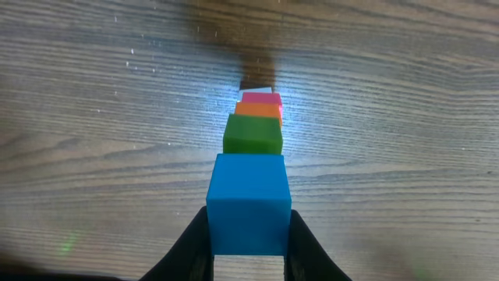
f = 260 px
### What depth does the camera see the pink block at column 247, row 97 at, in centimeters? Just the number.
17.0

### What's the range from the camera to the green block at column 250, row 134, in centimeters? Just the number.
11.4

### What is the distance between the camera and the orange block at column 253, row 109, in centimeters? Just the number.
14.3

